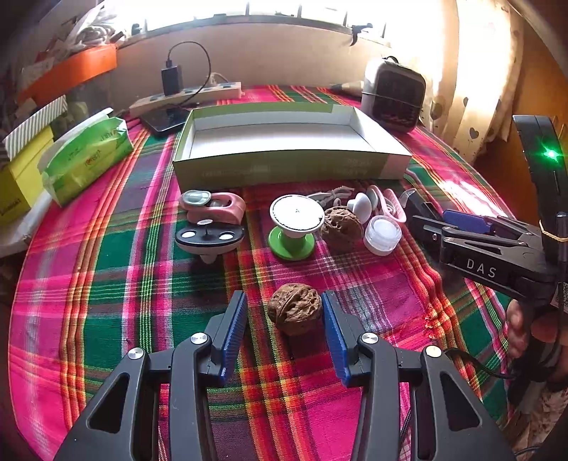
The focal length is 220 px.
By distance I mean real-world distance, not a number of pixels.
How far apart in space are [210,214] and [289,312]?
87mm

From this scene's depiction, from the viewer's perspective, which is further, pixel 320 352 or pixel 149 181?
pixel 149 181

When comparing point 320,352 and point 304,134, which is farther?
point 304,134

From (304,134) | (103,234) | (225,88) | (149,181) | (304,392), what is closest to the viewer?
(304,392)

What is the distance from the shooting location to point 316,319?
0.352ft

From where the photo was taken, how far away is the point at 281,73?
48.1 centimetres

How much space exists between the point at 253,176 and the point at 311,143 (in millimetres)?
114

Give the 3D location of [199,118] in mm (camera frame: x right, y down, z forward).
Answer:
(-114, -166, 246)

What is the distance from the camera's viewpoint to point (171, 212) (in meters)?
0.166

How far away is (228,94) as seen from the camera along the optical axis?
366 millimetres

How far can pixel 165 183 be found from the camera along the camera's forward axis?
0.191m

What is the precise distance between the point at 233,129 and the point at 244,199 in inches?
5.72

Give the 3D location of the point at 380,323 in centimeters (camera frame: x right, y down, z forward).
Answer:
(6.1, 5.2, 12.2)

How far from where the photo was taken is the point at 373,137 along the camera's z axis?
25.7 cm

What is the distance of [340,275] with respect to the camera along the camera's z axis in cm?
14.3

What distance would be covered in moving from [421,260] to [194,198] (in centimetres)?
18.6

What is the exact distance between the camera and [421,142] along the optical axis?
33.3 cm

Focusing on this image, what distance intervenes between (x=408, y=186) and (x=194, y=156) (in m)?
0.246

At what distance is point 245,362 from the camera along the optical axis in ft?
0.343

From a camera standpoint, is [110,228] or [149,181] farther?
[149,181]

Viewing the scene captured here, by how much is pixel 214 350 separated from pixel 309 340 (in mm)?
61

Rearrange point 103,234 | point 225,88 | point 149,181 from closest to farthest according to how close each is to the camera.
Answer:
1. point 103,234
2. point 149,181
3. point 225,88

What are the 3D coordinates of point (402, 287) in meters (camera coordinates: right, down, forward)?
(0.086, 0.033, 0.140)
